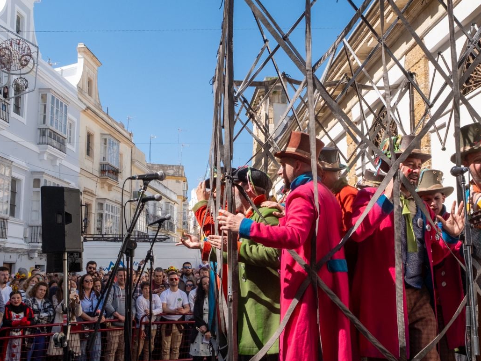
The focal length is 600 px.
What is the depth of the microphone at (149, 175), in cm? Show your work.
Opposite edges: (128, 177), (165, 175)
Physical size parallel to the image plane ≈ 25.1 cm
Size in the image = √((165 - 128)² + (177 - 175)²) = 37 px
Depth = focal length × physical size / size in the image = 600 × 25.1 / 37 = 407.0 cm
